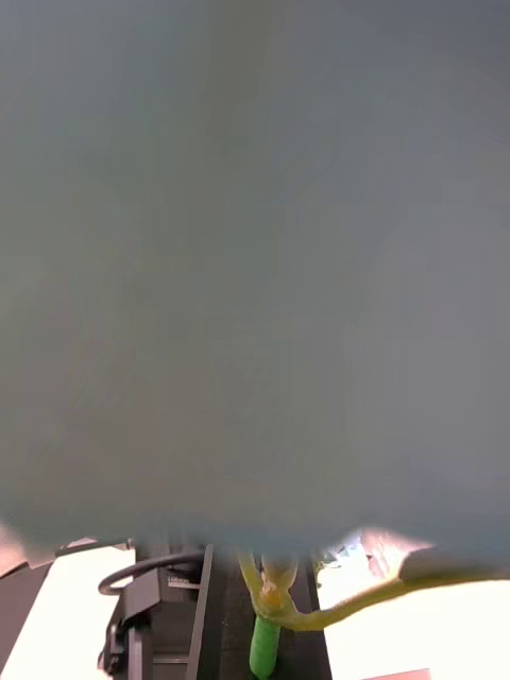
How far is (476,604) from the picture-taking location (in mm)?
551

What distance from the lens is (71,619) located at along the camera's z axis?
60.6cm

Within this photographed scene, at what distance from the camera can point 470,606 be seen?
0.55 metres

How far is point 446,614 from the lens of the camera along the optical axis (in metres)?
0.54

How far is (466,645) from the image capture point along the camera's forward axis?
0.50 meters

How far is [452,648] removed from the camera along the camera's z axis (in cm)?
49.8

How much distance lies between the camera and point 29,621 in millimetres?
612

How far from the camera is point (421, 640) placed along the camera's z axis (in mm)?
506

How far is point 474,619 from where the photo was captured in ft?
1.74

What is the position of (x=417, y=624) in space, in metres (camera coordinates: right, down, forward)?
(0.213, 0.360, 0.526)
